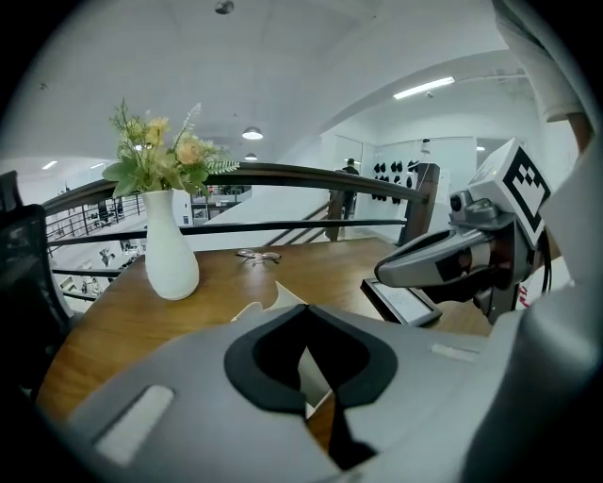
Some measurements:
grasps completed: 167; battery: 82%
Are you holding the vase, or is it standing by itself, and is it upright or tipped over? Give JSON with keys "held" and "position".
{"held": false, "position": "upright"}
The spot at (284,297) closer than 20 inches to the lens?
yes
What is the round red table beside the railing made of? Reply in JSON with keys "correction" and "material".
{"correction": "the table is brown, not red", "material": "it looks like wood"}
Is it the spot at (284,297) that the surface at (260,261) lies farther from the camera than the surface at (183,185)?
yes
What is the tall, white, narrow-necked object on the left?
It is a vase.
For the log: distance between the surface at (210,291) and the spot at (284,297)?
6.0 inches
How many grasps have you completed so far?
167 grasps
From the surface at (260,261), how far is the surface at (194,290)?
7.1 inches
